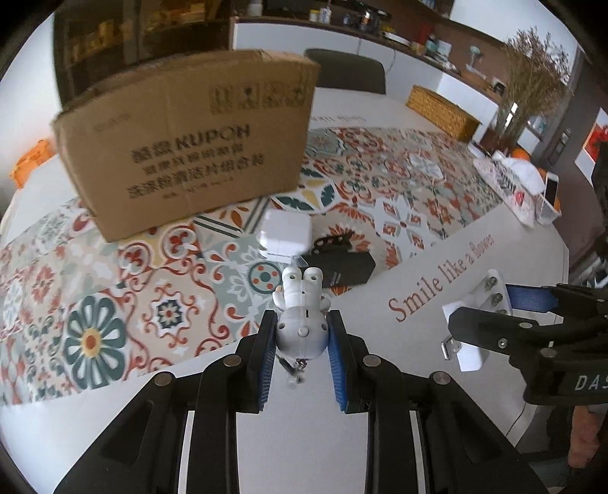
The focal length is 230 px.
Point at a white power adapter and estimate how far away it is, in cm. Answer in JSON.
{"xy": [285, 234], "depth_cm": 19.6}
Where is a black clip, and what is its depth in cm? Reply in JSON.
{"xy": [333, 241], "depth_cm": 22.4}
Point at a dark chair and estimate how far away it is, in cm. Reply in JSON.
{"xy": [346, 74], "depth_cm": 60.2}
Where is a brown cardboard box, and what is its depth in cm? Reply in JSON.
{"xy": [198, 152], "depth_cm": 17.0}
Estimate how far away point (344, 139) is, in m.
0.376
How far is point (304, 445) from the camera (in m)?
0.130
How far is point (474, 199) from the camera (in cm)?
35.5
